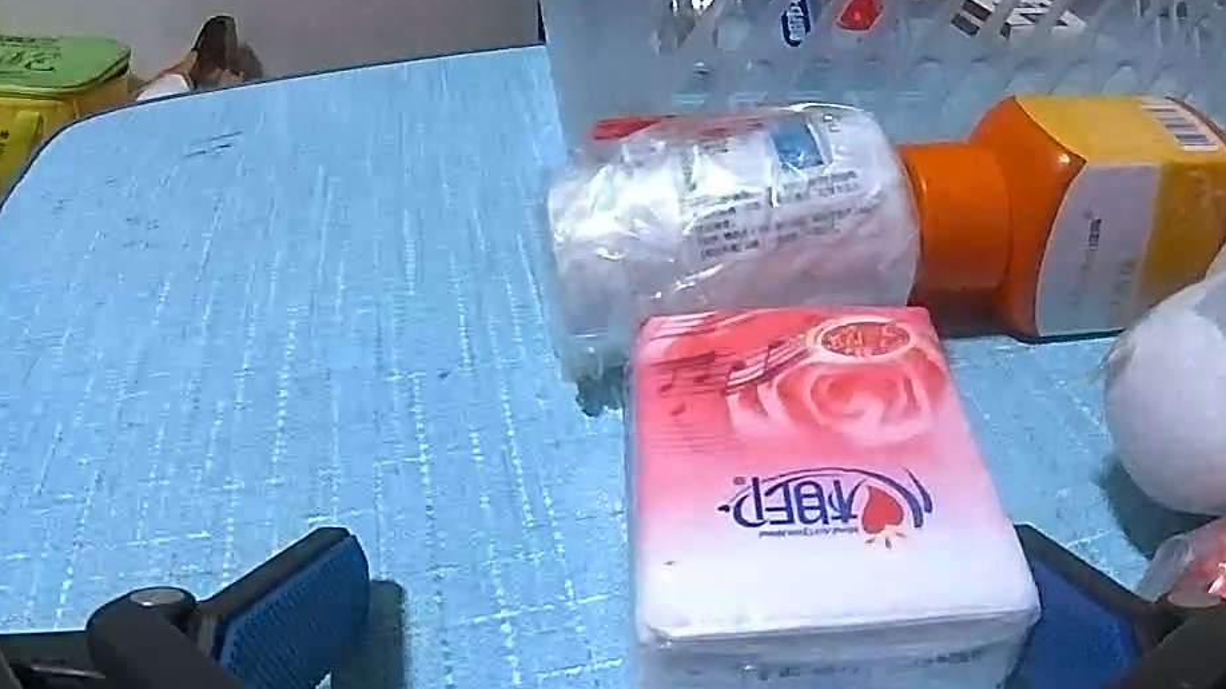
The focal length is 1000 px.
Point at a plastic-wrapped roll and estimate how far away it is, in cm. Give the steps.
Location: (727, 214)
Opposite edges: (549, 267), (905, 175)
Span in the image = √((905 − 549)² + (267 − 175)²) = 368 px
Real span ≈ 6.9 cm
Depth = focal length × real span ÷ span in the image = 1000 × 6.9 ÷ 368 = 18.8 cm
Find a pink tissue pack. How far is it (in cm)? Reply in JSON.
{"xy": [813, 501], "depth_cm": 13.3}
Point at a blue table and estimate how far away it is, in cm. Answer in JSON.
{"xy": [246, 327], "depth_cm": 22.1}
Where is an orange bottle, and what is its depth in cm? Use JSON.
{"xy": [1087, 214], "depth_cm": 19.1}
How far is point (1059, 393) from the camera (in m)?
0.20
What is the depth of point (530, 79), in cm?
35.5
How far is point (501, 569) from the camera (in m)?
0.16
